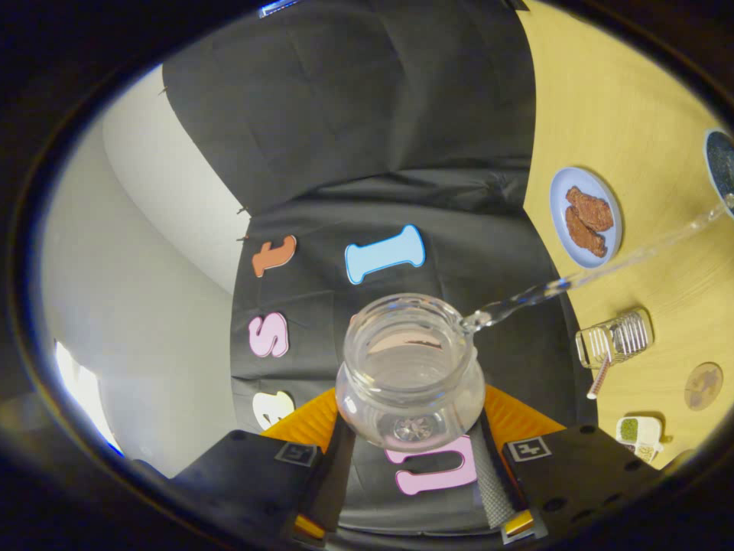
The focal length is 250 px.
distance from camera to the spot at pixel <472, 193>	32.6 in
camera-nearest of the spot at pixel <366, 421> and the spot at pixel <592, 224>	the spot at pixel <366, 421>
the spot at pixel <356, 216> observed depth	40.7 in
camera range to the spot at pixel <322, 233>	43.7 in
